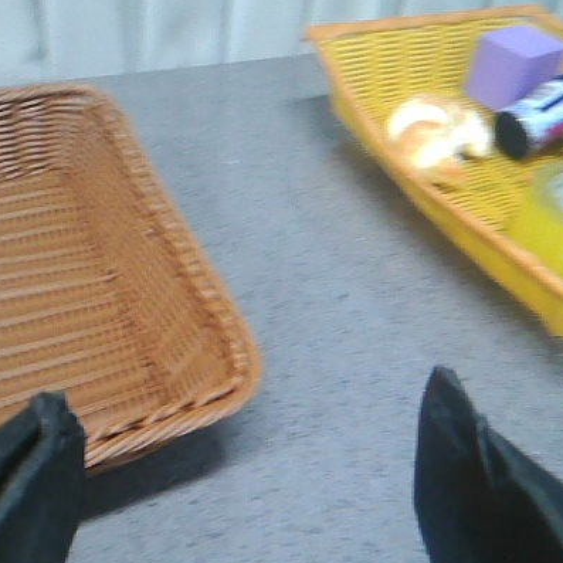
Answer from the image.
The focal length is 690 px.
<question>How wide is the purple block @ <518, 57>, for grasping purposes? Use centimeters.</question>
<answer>Roughly 6.7 centimeters.</answer>
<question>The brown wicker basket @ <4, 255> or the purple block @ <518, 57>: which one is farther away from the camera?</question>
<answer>The purple block, it's more distant.</answer>
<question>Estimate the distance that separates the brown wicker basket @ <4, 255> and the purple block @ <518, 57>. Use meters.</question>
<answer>I get 0.467 meters.</answer>
